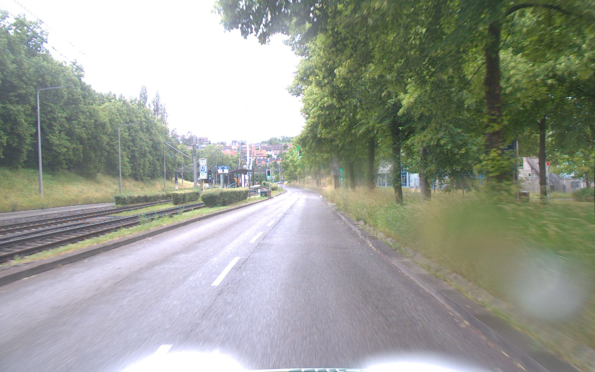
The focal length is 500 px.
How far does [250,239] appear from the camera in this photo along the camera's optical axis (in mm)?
15027

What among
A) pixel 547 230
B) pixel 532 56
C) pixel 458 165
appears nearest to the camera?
pixel 547 230

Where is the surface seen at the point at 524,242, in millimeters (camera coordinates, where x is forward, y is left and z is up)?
(5915, -2622, -673)

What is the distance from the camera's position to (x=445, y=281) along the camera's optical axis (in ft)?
24.8

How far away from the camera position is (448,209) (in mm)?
8535

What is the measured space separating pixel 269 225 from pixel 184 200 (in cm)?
2705

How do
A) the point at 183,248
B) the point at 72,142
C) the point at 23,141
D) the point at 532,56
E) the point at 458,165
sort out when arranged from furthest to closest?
the point at 72,142, the point at 23,141, the point at 458,165, the point at 183,248, the point at 532,56

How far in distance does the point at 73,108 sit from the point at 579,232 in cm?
6904

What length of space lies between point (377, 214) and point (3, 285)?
1140 centimetres

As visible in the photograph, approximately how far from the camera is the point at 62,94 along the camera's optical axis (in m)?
59.7

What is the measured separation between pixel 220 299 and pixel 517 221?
13.5 feet

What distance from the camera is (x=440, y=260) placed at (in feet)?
28.1

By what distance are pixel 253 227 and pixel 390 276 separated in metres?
11.4

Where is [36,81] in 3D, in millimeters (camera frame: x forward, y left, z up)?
(52944, 28138, 10246)

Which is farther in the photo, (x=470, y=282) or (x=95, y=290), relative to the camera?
(x=95, y=290)

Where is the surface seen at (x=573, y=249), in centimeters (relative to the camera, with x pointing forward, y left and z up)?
(480, -260, -61)

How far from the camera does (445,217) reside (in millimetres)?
8513

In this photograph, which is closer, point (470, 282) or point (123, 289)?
point (470, 282)

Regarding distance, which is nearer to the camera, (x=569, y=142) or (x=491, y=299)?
(x=491, y=299)

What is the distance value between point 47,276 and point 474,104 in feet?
40.1

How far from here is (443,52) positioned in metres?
8.16

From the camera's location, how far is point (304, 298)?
709 centimetres

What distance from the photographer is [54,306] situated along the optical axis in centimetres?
660
